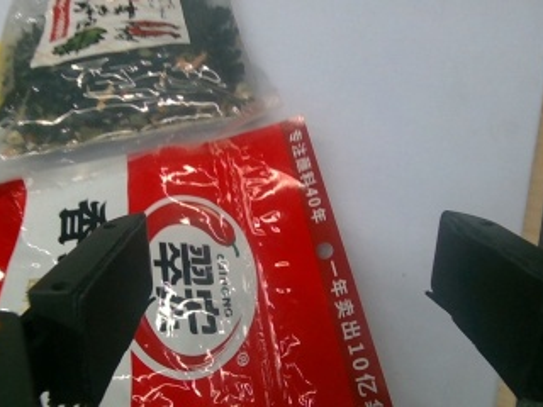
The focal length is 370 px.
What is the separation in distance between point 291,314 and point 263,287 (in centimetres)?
1.7

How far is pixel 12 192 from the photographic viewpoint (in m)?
0.195

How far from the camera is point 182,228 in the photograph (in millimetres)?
180

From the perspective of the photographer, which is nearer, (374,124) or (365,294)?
(365,294)

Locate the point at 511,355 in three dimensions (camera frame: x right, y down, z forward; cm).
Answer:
(4.7, 3.0, 7.3)

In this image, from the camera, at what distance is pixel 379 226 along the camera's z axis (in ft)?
0.644

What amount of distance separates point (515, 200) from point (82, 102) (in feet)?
0.818

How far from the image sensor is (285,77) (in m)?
0.257

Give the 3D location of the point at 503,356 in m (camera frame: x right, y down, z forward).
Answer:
(0.047, 0.031, 0.076)

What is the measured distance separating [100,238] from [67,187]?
0.450 feet

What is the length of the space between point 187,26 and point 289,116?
0.096 m

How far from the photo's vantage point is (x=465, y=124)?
23.2 cm

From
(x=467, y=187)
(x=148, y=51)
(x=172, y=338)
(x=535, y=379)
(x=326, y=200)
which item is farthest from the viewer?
(x=148, y=51)

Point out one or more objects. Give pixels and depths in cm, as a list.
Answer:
- red packet (240,280): 17.0 cm
- dark bag (121,68): 22.1 cm

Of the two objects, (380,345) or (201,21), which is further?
(201,21)

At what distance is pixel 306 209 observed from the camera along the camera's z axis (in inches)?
7.28

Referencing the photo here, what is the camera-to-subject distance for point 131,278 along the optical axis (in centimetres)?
8.5

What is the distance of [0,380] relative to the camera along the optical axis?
0.157 feet
